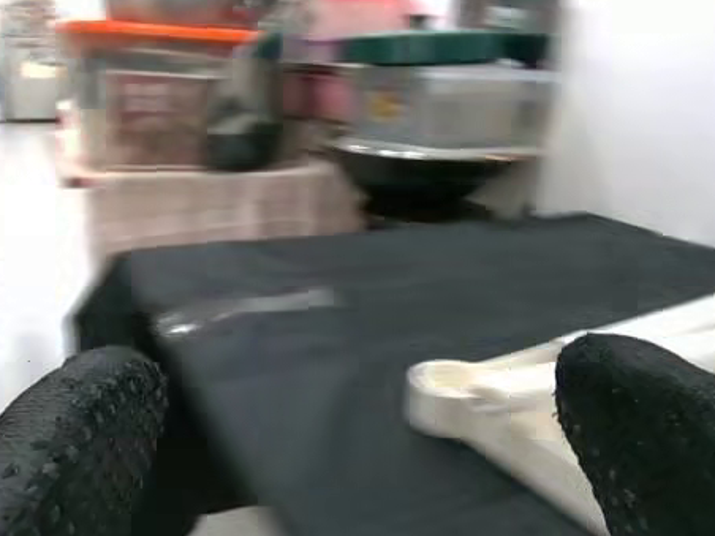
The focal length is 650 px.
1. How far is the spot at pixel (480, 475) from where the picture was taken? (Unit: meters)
Looks like 0.377 meters.
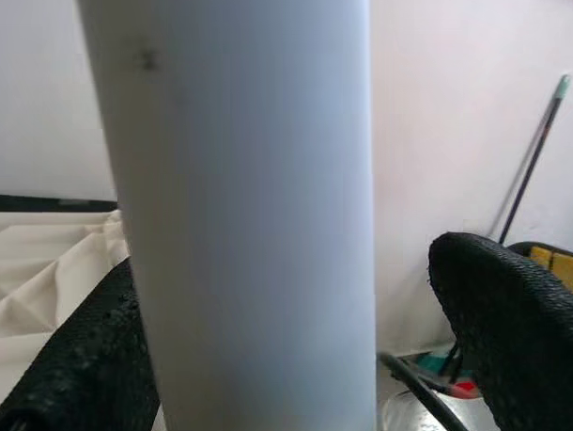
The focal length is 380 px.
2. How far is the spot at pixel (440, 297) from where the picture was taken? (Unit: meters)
Looks like 0.096 meters.
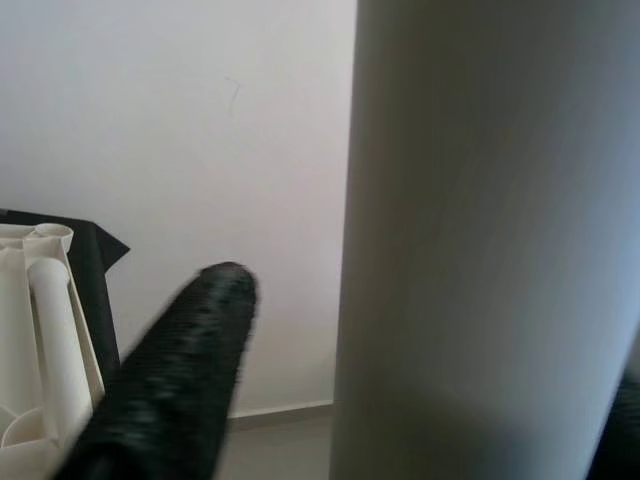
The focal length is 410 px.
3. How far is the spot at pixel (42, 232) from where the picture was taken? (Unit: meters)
Looks like 0.606 meters.
